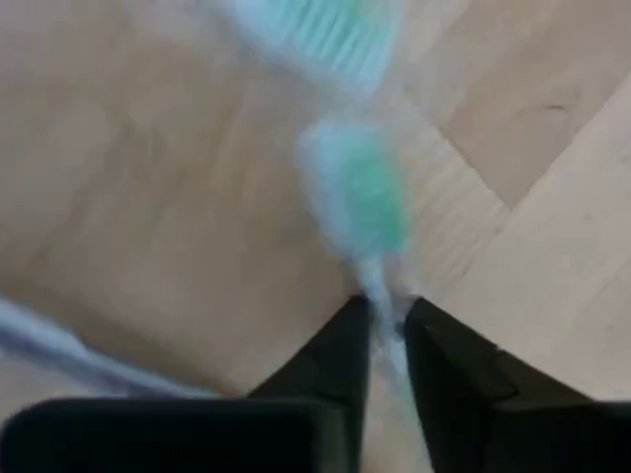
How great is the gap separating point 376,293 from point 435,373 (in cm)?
2.5

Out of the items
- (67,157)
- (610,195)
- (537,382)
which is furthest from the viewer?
(610,195)

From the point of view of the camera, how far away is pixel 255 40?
79mm

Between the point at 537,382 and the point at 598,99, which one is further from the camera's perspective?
the point at 598,99

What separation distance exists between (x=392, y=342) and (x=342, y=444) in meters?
0.06

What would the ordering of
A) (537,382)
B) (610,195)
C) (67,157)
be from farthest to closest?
(610,195) → (67,157) → (537,382)

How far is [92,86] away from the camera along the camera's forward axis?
0.258 ft

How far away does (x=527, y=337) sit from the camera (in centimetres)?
11.1

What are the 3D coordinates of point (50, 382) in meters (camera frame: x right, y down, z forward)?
(-0.051, 0.028, 0.084)

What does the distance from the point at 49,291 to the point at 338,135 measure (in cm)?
6.3

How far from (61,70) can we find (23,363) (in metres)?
0.05

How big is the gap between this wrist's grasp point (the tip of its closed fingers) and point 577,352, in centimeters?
6.0

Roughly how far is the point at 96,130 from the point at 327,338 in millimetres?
57

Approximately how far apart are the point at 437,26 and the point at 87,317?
0.304 feet

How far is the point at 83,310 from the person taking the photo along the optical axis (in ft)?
0.29

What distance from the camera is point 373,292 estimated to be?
3.83 inches

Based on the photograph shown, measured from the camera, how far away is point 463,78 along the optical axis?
90 mm

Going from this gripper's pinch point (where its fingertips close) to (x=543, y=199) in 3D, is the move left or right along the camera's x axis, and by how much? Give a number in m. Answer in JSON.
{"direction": "right", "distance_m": 0.039}

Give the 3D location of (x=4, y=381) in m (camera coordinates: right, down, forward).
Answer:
(-0.058, 0.027, 0.083)

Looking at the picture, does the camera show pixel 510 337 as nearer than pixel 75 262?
No

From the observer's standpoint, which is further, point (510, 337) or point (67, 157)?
point (510, 337)

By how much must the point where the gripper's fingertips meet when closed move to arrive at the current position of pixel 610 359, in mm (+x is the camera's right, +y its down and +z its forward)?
(70, 17, 12)

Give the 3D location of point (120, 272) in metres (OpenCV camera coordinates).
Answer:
(-0.039, 0.007, 0.087)

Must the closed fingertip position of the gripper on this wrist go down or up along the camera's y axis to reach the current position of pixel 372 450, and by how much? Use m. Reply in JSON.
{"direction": "down", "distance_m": 0.035}

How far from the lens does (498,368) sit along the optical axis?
0.214 ft

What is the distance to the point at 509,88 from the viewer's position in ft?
0.31

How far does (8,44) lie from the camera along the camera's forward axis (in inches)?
2.94
